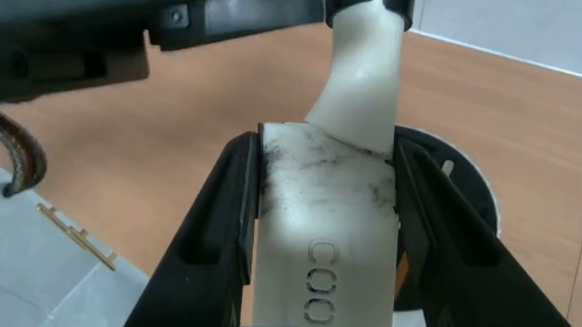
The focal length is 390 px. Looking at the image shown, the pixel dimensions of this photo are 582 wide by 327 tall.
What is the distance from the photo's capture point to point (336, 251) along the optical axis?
118 millimetres

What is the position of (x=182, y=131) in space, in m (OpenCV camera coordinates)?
(-0.175, -0.052, 0.615)

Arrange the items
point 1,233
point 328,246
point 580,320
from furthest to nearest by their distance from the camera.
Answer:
point 1,233 > point 580,320 > point 328,246

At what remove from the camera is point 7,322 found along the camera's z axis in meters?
1.052

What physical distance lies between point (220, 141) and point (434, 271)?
1.704 ft

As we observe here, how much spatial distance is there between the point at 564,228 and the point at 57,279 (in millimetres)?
1253

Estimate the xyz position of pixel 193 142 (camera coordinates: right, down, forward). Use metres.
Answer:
(-0.152, -0.032, 0.593)

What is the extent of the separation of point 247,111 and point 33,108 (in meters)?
0.416

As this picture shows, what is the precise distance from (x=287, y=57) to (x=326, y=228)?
64.2cm

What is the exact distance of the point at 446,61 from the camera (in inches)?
25.40

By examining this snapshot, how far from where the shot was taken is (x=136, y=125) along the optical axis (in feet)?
2.102

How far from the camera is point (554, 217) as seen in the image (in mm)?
443

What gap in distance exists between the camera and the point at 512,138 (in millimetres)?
527

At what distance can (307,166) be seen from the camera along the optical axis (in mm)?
127

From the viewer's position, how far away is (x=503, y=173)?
19.28 inches

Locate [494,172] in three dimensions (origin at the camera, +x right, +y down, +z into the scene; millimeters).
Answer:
(267, 12, 492)

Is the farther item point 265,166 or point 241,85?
point 241,85

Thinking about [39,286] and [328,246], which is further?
[39,286]

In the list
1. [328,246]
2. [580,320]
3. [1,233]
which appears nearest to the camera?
[328,246]

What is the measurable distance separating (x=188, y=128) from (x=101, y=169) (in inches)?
5.66

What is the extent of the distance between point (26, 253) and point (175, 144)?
732 millimetres

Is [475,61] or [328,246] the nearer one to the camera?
[328,246]

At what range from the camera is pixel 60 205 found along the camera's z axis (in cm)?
54.1
